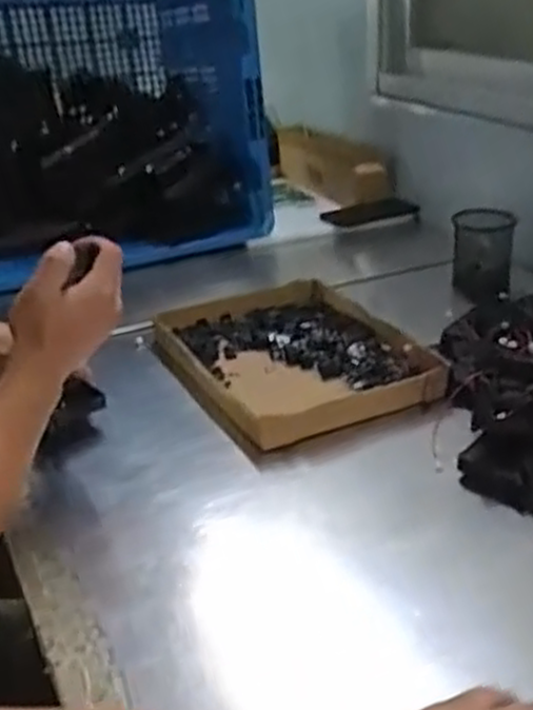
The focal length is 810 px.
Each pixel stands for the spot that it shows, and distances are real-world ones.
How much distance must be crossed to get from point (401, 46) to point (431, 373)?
0.758 metres

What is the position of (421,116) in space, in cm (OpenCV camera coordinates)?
(26.1, -39.8, 134.7)

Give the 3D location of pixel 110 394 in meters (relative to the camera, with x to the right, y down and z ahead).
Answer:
(-0.163, 0.042, 0.871)

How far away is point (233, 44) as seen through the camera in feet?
3.923

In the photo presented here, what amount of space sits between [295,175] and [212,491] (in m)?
1.017

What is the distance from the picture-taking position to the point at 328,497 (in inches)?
27.75

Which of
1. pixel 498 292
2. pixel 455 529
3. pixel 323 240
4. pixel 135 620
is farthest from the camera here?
pixel 323 240

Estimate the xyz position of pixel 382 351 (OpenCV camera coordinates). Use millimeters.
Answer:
(133, -4, 915)

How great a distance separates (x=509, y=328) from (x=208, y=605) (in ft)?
1.646

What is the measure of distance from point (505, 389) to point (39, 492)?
17.12 inches

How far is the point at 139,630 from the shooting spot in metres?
0.578

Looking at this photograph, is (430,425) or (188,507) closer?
(188,507)

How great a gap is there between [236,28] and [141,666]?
3.076 feet

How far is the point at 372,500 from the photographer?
697 millimetres

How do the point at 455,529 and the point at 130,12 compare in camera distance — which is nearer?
the point at 455,529

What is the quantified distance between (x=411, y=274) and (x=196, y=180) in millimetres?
376

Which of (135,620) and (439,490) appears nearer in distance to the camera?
(135,620)

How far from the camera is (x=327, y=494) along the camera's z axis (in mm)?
710

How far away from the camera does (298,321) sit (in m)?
1.000

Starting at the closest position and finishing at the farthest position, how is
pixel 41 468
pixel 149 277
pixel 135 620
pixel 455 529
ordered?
pixel 135 620 < pixel 455 529 < pixel 41 468 < pixel 149 277

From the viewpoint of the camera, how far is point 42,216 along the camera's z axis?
4.388 ft

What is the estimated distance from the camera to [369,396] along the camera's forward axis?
824 mm

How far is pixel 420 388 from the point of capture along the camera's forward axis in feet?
2.726
